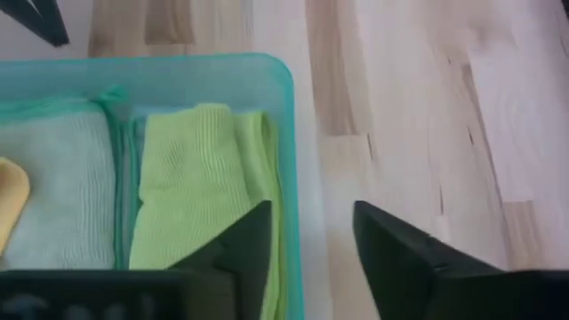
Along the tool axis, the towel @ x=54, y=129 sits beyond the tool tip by 9.8 centimetres.
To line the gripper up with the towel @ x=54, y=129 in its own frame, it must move 0.7 centimetres up.
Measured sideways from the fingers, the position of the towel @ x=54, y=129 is 17.1 centimetres to the left.
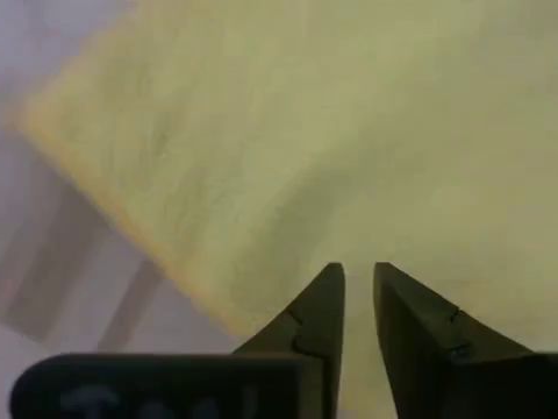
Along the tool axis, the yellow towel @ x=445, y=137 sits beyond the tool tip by 3.1 centimetres.
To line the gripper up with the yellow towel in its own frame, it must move 3.4 centimetres up.
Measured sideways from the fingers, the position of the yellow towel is 3.1 centimetres to the right.
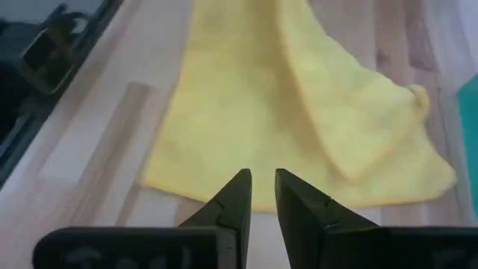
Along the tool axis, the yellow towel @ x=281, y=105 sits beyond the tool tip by 14.3 centimetres.
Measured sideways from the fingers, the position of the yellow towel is 3.1 centimetres to the right.
